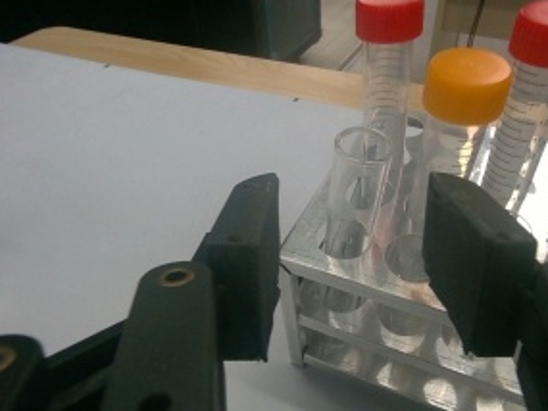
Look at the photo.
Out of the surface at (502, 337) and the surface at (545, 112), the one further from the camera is the surface at (545, 112).
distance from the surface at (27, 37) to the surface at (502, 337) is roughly 62.4cm
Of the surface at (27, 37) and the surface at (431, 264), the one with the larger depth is the surface at (27, 37).
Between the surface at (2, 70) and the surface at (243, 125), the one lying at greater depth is the surface at (2, 70).
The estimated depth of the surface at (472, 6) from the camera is 120.5cm.
